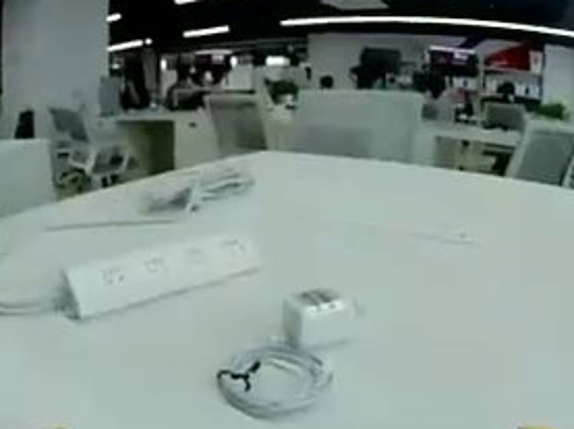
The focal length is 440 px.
- width (the white charger located at column 320, row 316): 6 centimetres.
- camera range to the white charger located at column 320, row 316: 32 centimetres.
- camera depth of the white power strip: 38 centimetres.
